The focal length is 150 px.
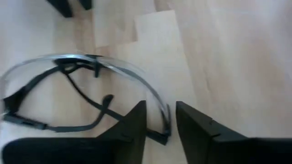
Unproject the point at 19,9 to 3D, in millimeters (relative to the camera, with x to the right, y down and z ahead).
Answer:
(-142, -81, 162)

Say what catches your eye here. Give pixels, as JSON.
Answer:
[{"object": "glasses", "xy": [105, 107]}]

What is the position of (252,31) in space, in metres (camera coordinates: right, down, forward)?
(0.102, -0.050, 0.143)

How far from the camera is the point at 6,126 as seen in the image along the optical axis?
4.99 inches

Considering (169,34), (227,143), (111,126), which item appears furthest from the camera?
(169,34)

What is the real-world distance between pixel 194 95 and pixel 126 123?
0.077m

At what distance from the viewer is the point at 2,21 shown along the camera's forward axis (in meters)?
0.158

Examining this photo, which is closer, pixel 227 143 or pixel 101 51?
pixel 227 143

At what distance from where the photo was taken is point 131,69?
13.7 centimetres

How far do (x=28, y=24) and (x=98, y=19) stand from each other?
75mm

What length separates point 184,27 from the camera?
0.147m

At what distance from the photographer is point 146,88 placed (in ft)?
0.430

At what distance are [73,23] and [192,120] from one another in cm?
15.2

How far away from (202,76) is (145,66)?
0.052 meters

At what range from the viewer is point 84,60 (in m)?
0.138

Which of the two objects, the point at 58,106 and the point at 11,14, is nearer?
the point at 58,106

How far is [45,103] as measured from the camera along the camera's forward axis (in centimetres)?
13.1

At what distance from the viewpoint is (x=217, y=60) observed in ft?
0.446
